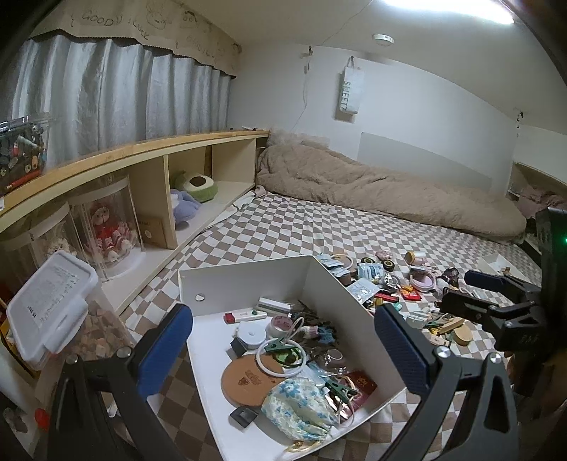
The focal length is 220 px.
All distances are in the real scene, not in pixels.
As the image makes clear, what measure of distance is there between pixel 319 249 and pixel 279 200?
1.329 feet

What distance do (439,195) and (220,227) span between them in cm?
118.1

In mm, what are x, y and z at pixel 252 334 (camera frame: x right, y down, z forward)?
(-51, 161, 359)

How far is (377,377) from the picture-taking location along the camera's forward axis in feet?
0.925

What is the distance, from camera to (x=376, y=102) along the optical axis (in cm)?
106.2

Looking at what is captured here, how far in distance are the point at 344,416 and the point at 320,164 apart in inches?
42.33

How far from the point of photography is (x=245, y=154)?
1.051 metres

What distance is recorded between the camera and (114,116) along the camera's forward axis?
452 millimetres

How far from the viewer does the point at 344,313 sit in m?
0.357

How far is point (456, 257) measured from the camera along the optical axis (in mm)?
738

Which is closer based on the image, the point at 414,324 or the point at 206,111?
the point at 414,324

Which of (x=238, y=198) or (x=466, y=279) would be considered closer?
(x=466, y=279)

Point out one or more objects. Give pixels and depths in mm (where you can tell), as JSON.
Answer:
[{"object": "lidded plastic tub", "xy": [52, 305]}, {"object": "white open box", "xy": [247, 280], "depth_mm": 401}, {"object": "blue floral pouch", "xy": [300, 401], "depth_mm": 240}, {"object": "beige blanket", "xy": [372, 183], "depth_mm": 1089}, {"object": "cork coaster", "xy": [247, 378], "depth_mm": 284}]

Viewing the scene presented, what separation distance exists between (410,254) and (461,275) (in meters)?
0.270

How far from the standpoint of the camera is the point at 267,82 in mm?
1120

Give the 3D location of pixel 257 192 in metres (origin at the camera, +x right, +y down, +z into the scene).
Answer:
(-0.110, -0.238, 0.993)

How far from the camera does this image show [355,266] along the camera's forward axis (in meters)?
0.618

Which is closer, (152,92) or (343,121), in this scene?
(152,92)
